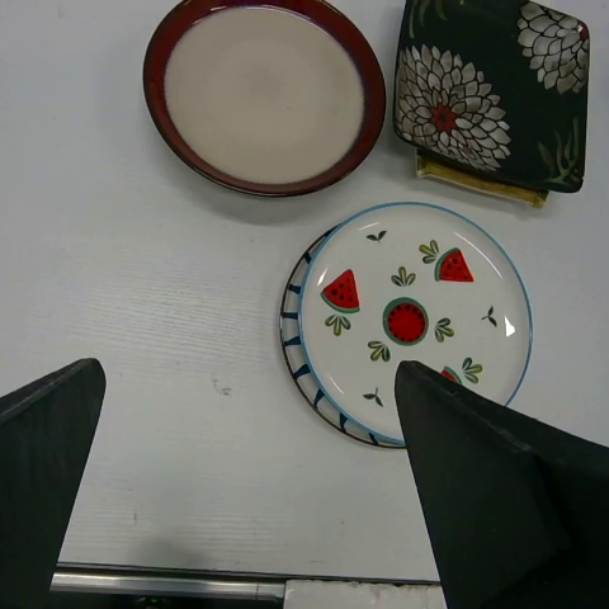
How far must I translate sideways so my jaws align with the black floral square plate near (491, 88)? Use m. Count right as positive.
+0.210
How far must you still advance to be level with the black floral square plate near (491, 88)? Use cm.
36.6
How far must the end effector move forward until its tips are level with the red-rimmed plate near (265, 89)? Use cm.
33.6
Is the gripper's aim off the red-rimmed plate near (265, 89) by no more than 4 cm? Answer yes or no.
No.
